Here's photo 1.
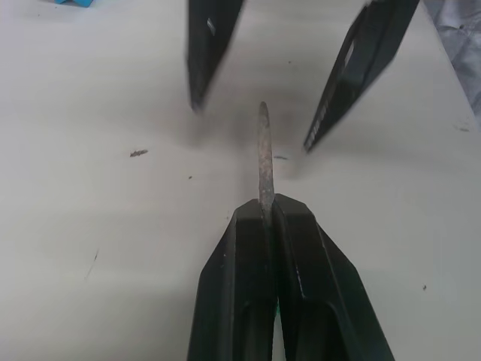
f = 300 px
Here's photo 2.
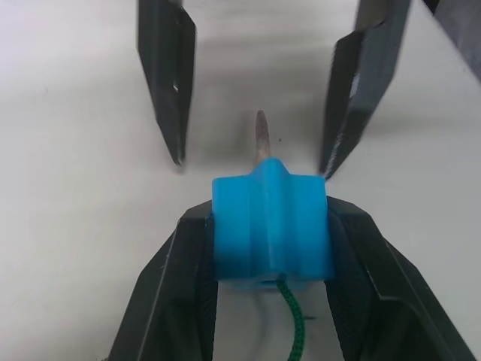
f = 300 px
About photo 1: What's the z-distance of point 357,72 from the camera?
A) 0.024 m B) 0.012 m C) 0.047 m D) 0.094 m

D

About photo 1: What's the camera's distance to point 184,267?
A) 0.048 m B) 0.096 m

B

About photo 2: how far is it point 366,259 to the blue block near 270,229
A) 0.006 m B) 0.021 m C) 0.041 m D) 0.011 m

B

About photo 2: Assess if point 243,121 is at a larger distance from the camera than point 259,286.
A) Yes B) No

A

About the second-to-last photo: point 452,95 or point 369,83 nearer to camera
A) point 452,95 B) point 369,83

B

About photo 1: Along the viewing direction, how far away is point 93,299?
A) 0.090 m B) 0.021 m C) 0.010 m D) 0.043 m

A

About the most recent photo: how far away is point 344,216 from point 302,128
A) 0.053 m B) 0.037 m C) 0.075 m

A

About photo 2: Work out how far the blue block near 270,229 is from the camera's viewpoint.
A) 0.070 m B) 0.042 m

A

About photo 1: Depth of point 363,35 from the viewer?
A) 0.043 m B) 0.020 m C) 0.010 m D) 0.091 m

D

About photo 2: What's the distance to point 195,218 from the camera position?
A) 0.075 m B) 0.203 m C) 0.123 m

A

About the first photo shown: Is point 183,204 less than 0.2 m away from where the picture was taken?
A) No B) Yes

B

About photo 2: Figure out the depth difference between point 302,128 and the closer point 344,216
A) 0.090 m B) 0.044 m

B

